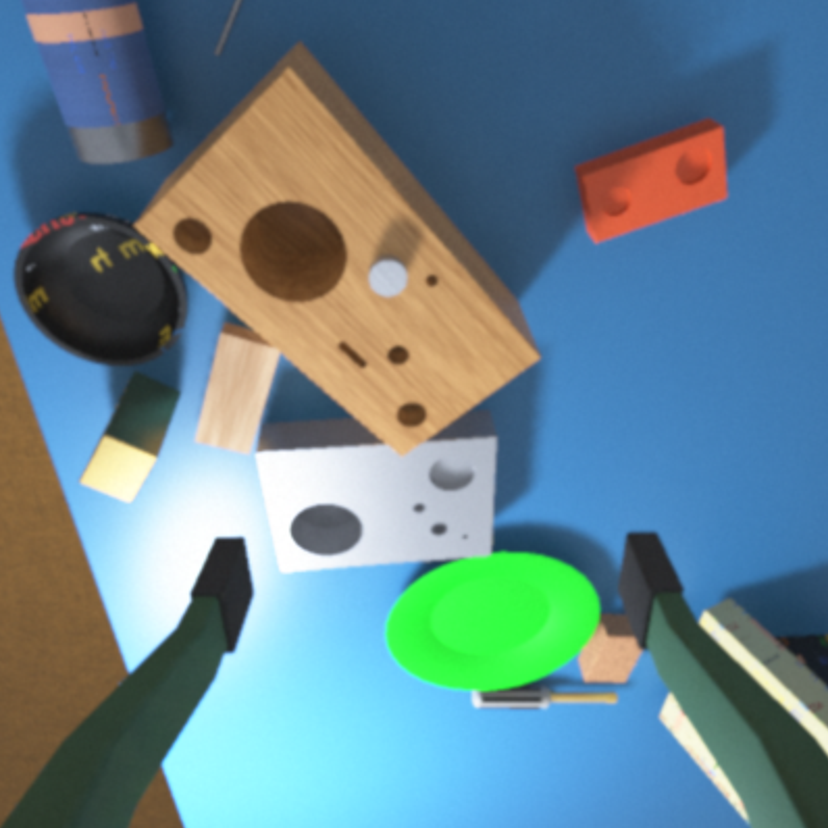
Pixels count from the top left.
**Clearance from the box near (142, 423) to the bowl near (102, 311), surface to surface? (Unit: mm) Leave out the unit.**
19

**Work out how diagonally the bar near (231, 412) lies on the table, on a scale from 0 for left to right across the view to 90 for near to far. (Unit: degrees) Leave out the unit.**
69

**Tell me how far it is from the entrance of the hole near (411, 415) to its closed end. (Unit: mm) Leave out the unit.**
15

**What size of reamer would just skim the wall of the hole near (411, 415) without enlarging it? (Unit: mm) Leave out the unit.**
17

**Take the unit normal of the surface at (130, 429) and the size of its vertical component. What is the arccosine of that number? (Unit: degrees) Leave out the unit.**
90

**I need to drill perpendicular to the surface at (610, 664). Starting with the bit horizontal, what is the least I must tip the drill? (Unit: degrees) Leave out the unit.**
90

